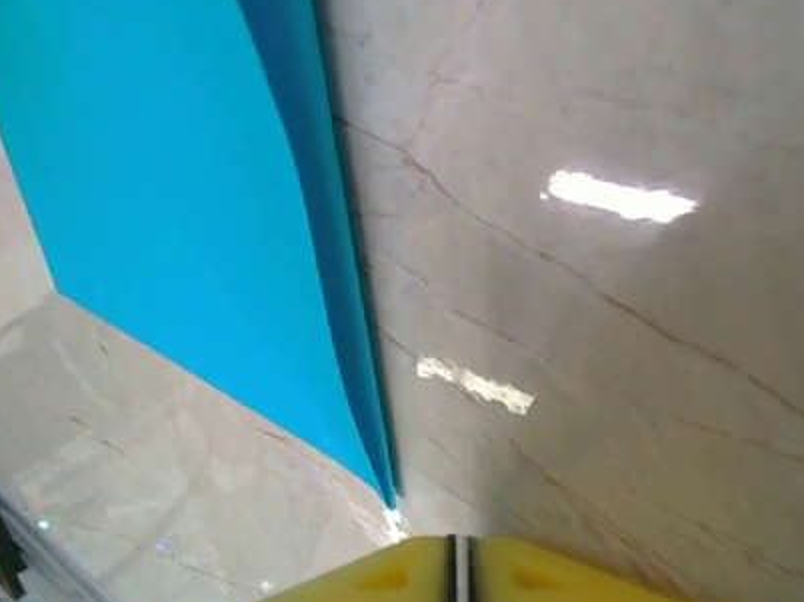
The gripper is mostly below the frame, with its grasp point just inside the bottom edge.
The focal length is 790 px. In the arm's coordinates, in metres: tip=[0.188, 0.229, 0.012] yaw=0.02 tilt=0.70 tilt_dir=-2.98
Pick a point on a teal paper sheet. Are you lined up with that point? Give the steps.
Teal paper sheet: at (177, 167)
Spot straight below the gripper: (492, 546)
Gap right in the picture ≈ -0.051 m
Gap up in the picture ≈ 0.038 m
Picture right, in the arm's axes = (cos(yaw), sin(yaw)) = (cos(0.02), sin(0.02)) = (1.000, 0.020)
Picture up, in the arm's axes = (-sin(yaw), cos(yaw)) = (-0.020, 1.000)
Move = gap right · picture right + gap up · picture up = -0.051 · (1.000, 0.020) + 0.038 · (-0.020, 1.000) = (-0.052, 0.037) m
Target = tip + move = (0.188, 0.229) + (-0.052, 0.037) = (0.136, 0.266) m
Distance to move = √((-0.052)² + 0.037²) = 0.064 m
Lined up (within 0.02 m)? 0.064 ≥ 0.02, so no
